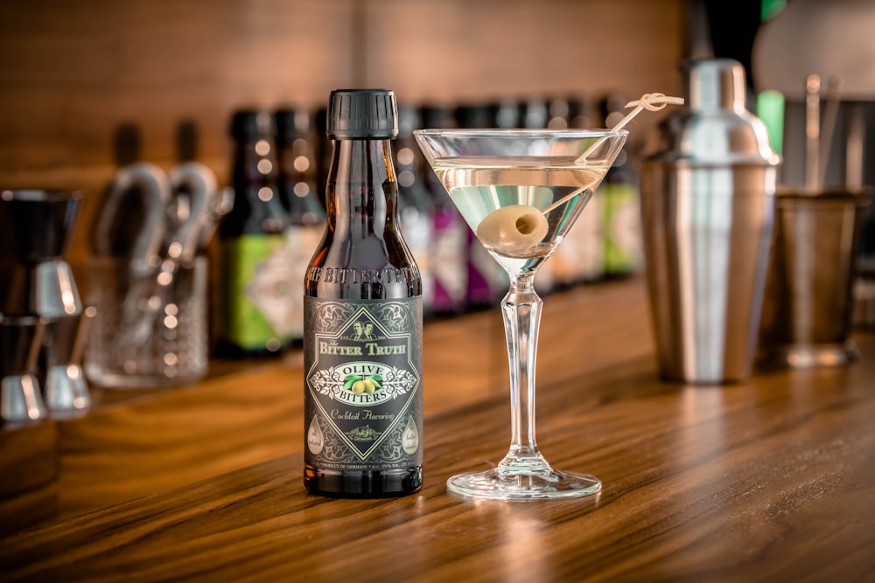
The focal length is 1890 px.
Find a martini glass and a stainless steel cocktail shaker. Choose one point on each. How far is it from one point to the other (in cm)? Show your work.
Martini glass: at (521, 239), depth ≈ 88.4 cm
Stainless steel cocktail shaker: at (709, 226), depth ≈ 114.7 cm
Offset across the image ≈ 12.6 cm
Depth offset = 114.7 - 88.4 = 26.3 cm
Distance = √(offset across the image² + depth offset²) = √(12.6² + 26.3²) = 29.2 cm
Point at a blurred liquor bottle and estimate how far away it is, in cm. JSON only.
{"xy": [254, 248], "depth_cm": 147.7}
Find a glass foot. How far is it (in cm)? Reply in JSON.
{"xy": [523, 484], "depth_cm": 89.0}
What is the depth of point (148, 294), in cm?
140.2
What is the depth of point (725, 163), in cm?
113.8
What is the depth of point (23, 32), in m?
1.351
